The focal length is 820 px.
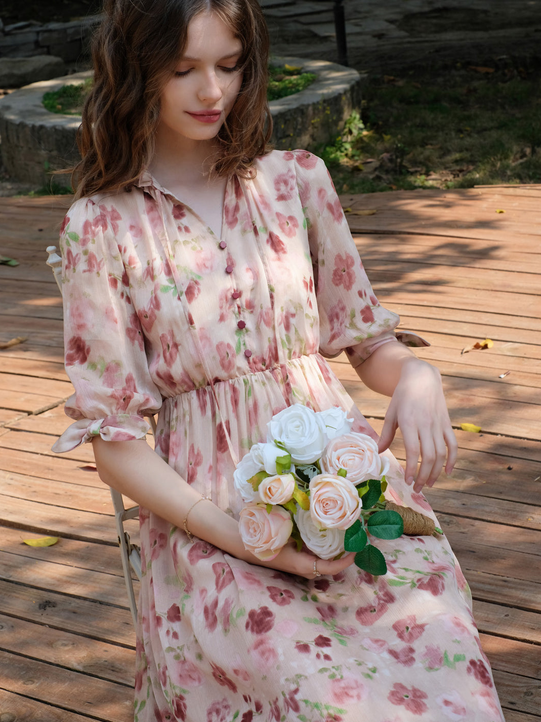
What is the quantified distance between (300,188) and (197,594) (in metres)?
0.87

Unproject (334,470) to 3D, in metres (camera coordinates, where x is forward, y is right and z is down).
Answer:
(1.30, 0.10, 0.17)

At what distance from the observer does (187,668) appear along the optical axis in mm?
1444

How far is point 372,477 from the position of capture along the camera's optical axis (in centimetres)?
136

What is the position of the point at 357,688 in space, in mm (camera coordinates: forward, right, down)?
(1227, 130, 489)

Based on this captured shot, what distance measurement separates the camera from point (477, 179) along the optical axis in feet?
18.2

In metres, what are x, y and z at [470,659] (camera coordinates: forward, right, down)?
(1.28, 0.31, 0.46)

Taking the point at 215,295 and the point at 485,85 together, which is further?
the point at 485,85

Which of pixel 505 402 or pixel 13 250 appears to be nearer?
pixel 505 402

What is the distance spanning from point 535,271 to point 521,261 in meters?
0.14

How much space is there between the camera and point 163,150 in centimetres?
174

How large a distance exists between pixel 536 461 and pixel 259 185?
1534mm

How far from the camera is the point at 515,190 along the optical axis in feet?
16.6

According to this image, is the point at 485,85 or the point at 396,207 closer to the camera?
the point at 396,207

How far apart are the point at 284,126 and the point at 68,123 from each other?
1617 millimetres

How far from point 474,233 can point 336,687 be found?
3.70 m

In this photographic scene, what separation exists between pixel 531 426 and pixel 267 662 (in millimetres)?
1914

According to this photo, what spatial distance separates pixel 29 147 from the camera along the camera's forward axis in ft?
21.1

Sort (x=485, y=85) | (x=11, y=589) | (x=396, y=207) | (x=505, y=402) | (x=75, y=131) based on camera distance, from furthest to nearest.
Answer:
1. (x=485, y=85)
2. (x=75, y=131)
3. (x=396, y=207)
4. (x=505, y=402)
5. (x=11, y=589)

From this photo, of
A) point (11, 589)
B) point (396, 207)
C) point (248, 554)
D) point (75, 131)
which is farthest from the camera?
point (75, 131)

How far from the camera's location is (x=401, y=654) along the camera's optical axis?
1297 mm

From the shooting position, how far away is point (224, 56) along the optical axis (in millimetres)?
1541

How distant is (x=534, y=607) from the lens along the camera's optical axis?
7.12ft
